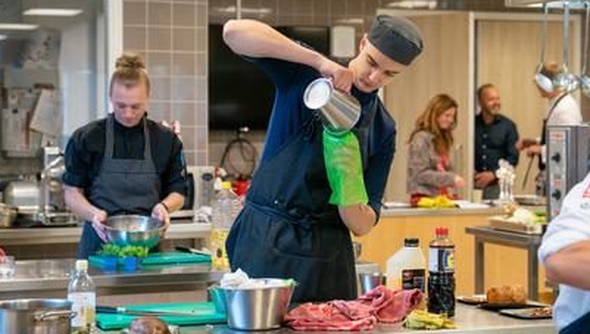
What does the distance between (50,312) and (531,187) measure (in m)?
9.34

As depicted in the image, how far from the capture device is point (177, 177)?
5.80 meters

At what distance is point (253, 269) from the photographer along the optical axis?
13.0ft

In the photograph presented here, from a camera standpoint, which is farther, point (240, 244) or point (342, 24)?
point (342, 24)

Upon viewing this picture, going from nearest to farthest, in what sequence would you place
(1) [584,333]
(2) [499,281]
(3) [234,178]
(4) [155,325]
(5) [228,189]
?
(1) [584,333] < (4) [155,325] < (5) [228,189] < (2) [499,281] < (3) [234,178]

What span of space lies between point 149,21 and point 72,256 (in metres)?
2.11

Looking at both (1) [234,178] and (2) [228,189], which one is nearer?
(2) [228,189]

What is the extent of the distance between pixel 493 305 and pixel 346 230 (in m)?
0.54

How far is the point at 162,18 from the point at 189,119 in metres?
0.73

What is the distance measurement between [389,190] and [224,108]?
1908mm

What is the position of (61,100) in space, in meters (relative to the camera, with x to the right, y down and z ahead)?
(-1.67, -0.47, 8.93)

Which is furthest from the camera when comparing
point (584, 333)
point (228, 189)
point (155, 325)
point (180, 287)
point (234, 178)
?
point (234, 178)

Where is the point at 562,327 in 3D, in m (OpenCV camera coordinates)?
(0.61, 0.37, 2.83)

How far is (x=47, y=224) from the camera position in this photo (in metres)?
7.12

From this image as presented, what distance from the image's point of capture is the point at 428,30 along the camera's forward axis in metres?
12.5

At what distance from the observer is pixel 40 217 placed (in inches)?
280

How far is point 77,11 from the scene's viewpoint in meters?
8.92

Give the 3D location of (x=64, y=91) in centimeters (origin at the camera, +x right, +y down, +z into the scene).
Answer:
(-165, -54, 895)

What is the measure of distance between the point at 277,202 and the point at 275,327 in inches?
18.0

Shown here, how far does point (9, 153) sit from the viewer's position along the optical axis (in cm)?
889

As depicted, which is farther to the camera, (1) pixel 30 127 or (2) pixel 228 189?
(1) pixel 30 127

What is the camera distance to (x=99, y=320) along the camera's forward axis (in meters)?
3.74

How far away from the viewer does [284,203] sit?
3899 millimetres
